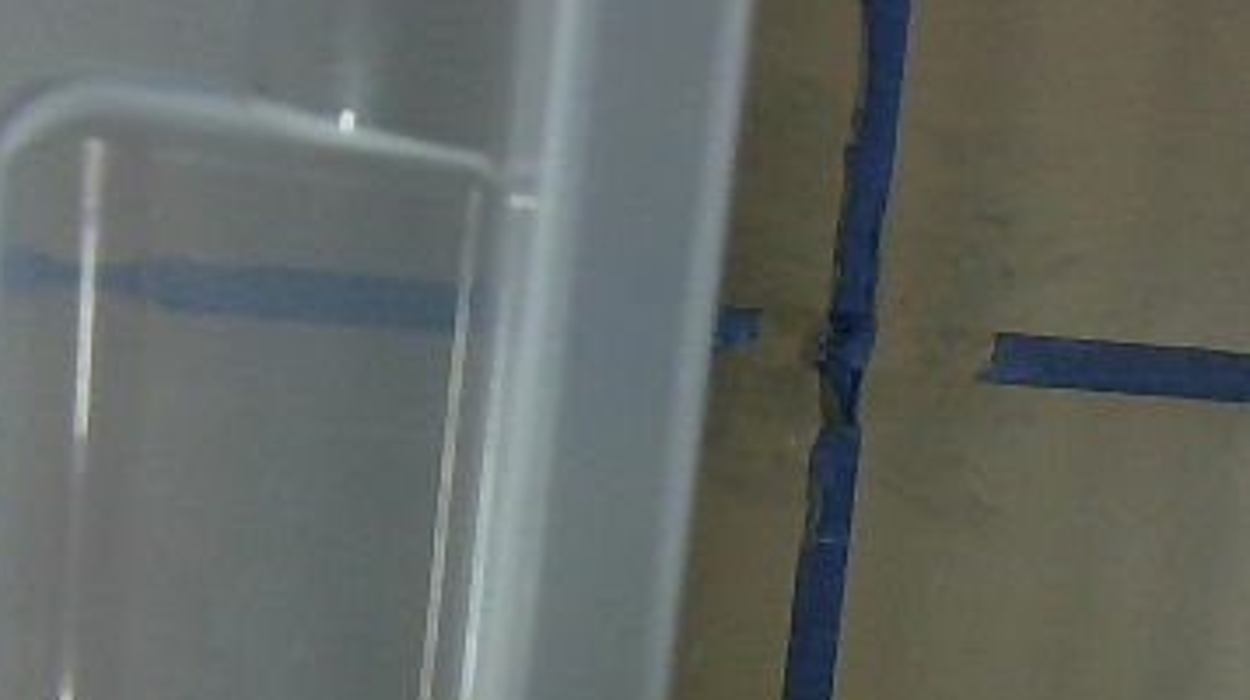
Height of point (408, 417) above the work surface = 0.0cm
